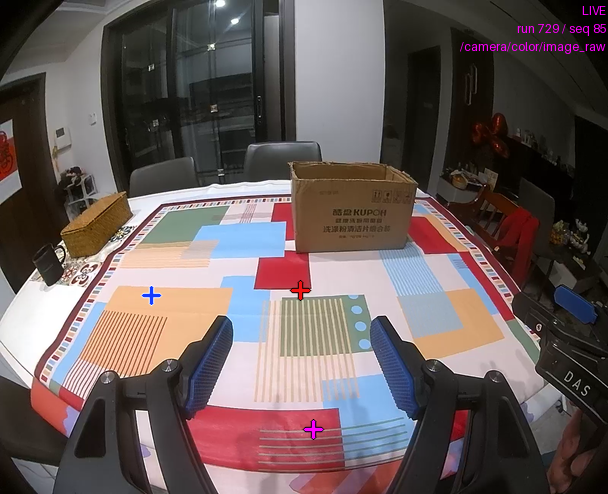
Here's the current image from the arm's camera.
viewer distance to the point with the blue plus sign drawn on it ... 36.6 cm
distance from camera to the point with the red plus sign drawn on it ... 38.3 cm
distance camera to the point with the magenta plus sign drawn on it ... 20.4 cm
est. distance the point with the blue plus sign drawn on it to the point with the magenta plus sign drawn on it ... 35.3 cm
